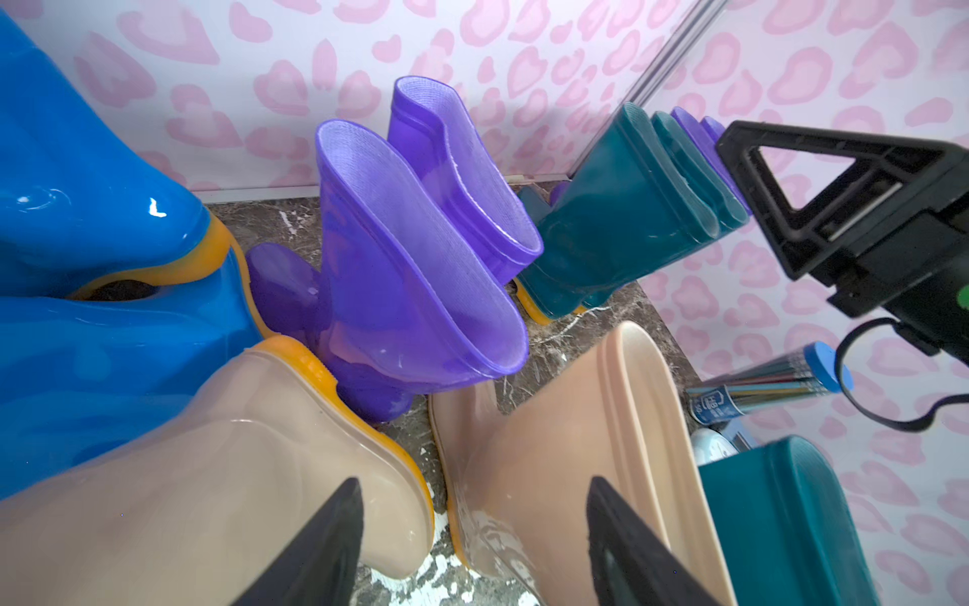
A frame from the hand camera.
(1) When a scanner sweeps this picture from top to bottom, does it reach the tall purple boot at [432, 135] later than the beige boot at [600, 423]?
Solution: no
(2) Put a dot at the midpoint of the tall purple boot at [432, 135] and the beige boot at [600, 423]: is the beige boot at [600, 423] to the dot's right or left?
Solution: right
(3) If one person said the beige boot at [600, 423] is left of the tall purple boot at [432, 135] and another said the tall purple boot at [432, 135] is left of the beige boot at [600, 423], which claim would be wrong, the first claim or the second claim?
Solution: the first claim
